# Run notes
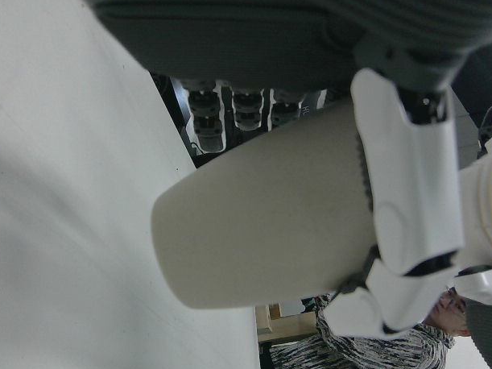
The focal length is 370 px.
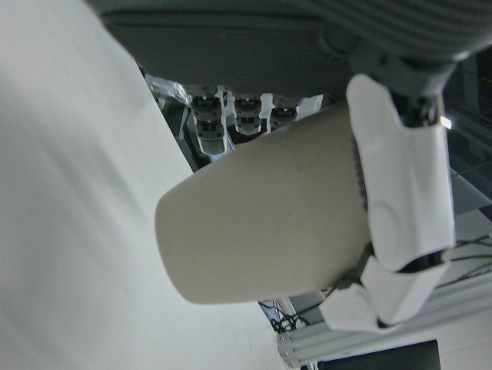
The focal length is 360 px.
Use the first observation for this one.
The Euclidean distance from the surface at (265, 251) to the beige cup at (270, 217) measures 0.01 m.
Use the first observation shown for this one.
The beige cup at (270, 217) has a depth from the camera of 0.11 m.
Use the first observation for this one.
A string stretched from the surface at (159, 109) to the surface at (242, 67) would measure 0.61 m.
